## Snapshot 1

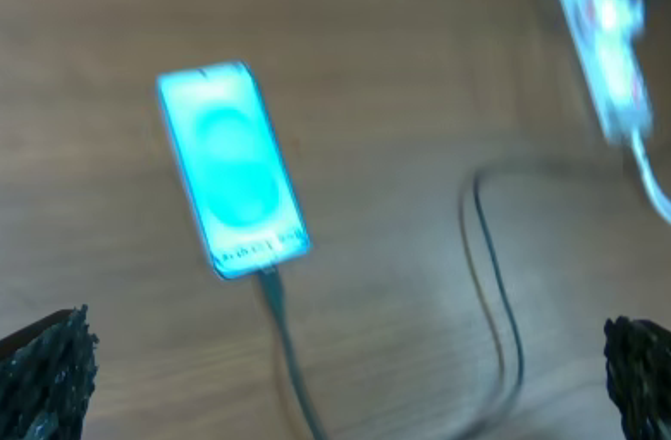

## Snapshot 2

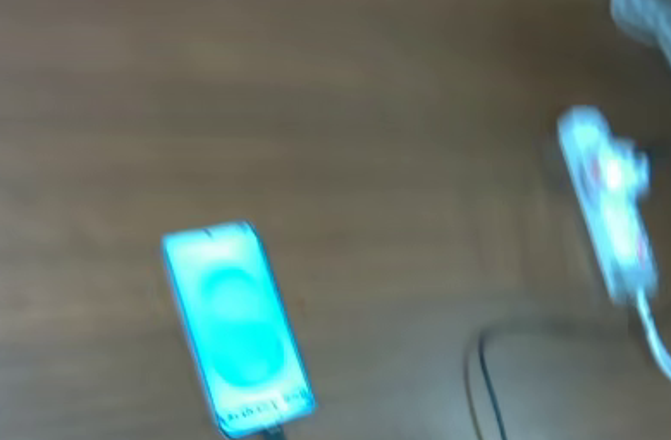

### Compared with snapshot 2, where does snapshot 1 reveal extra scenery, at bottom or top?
Bottom

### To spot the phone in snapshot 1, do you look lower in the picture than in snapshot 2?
No

